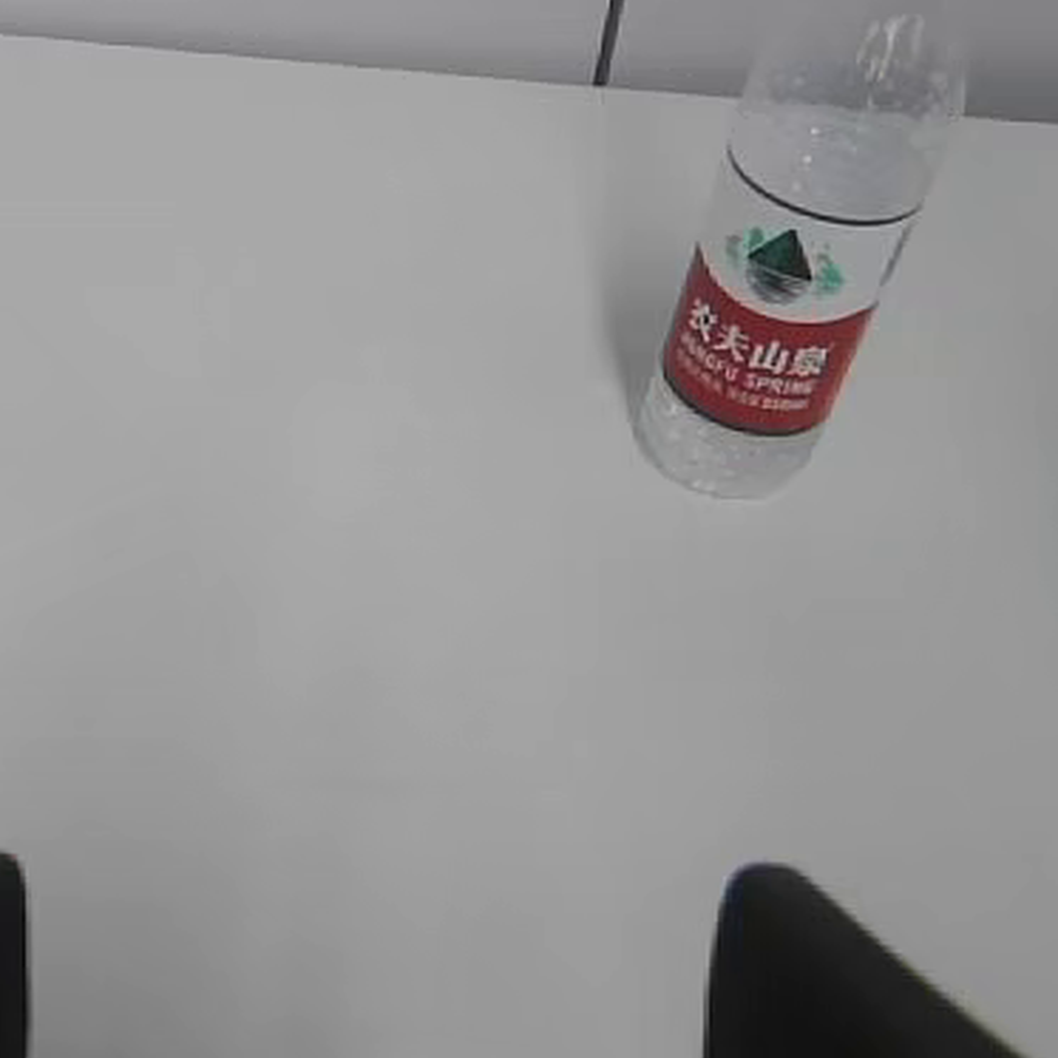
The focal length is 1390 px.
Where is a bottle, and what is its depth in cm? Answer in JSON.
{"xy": [852, 100], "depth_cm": 38.1}
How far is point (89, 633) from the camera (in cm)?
41.9
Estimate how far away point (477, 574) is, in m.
0.447
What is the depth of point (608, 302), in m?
0.550
